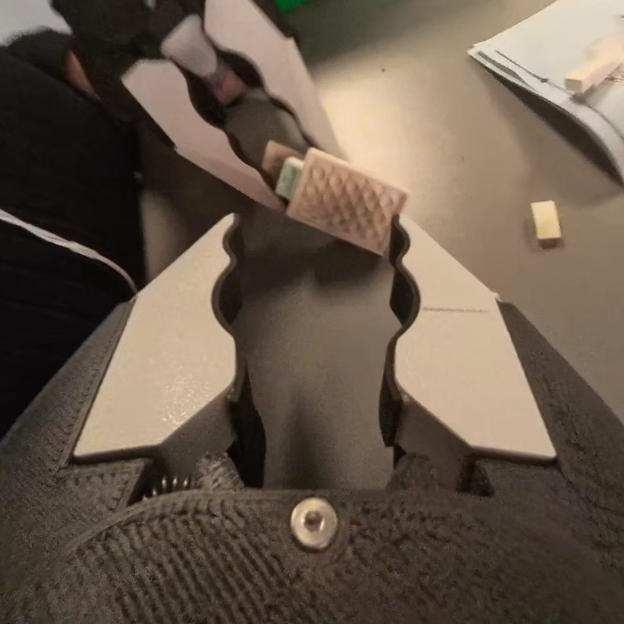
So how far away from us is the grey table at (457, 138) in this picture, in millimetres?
187 millimetres
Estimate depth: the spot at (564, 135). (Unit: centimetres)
16.6 centimetres
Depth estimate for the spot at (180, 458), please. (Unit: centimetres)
7.0 centimetres
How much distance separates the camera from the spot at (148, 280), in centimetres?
23.5 centimetres
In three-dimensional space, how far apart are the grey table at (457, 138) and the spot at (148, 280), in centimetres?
19.2 centimetres
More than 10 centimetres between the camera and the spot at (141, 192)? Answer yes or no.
yes
